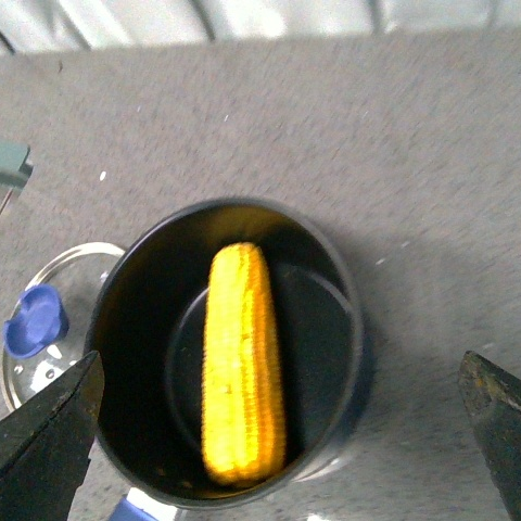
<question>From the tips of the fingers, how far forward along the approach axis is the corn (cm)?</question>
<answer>12.3</answer>
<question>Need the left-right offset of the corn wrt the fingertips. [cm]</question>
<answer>left by 0.5</answer>
